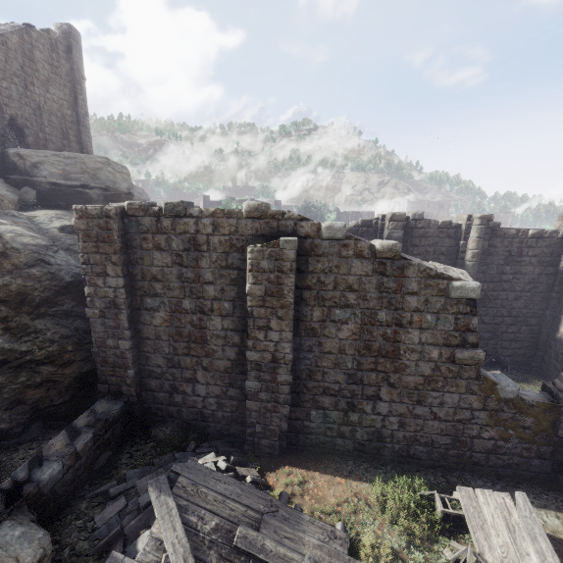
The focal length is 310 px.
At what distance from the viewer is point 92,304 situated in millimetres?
9433

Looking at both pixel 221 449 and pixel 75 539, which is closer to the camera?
pixel 75 539

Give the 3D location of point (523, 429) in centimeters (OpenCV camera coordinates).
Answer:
(697, 428, 898)

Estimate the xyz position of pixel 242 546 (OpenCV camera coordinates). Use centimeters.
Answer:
(-75, 517, 588)

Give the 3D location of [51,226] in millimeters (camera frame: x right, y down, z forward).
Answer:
(-9578, -2274, 13021)

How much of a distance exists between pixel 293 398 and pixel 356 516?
334 centimetres

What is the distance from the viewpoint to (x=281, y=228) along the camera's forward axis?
8.59 meters

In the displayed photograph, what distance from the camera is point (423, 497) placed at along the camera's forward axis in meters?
7.89

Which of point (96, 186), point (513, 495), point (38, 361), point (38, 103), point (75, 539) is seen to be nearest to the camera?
point (75, 539)

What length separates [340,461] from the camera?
9601 millimetres

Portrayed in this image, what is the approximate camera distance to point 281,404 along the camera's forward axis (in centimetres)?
928

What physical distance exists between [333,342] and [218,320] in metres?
3.50

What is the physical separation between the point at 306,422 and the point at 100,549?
588 centimetres

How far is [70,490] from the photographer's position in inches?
298

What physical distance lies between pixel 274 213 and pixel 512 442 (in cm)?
959

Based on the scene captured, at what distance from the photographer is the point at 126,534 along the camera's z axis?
6487 mm

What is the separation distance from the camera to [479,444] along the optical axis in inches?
364

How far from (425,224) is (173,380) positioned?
47.8 feet

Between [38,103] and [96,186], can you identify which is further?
[38,103]

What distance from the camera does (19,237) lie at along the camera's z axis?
389 inches

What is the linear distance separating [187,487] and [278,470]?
3.36 metres

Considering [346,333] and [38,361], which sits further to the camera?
[38,361]

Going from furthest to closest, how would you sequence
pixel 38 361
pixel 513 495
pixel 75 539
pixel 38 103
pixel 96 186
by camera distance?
pixel 38 103
pixel 96 186
pixel 38 361
pixel 513 495
pixel 75 539
